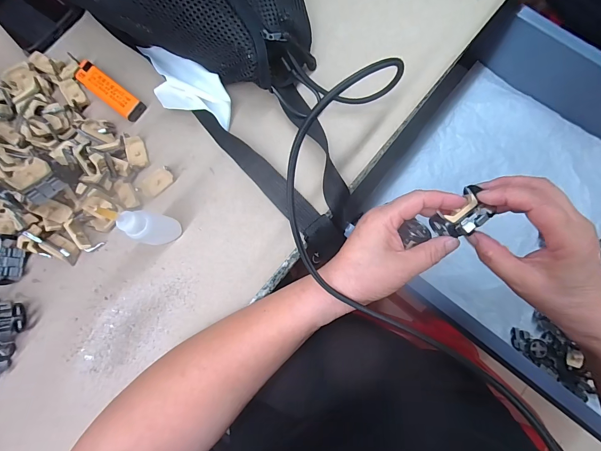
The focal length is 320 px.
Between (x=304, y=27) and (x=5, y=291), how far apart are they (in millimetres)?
391

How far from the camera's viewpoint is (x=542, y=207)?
0.224 m

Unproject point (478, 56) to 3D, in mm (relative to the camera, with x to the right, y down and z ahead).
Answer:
(314, -298, 570)

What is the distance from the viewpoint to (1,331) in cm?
30.6

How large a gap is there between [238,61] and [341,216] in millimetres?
168

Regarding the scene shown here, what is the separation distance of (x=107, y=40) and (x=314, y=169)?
0.272 m

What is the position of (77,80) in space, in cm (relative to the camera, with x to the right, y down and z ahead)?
(-22.9, -14.9, 33.9)

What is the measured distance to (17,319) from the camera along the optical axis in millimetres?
311

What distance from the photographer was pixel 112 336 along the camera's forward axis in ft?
1.010

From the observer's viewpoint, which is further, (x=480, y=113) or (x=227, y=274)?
(x=480, y=113)

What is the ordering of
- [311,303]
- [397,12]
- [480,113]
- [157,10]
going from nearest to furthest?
[311,303]
[157,10]
[397,12]
[480,113]

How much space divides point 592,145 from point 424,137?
268 mm

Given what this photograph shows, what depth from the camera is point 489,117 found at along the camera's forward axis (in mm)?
559

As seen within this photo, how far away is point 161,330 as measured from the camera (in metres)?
0.303

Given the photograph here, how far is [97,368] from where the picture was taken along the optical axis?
0.999ft

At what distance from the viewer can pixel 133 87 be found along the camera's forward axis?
342 mm

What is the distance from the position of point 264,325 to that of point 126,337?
148mm

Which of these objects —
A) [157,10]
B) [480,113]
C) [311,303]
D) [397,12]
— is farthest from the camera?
[480,113]

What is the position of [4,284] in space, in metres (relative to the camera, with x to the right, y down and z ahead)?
(-0.294, 0.059, 0.327)

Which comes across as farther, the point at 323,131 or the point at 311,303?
the point at 323,131

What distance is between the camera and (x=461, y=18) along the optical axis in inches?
12.39

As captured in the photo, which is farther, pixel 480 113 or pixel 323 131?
pixel 480 113

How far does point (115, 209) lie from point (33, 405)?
20.6 cm
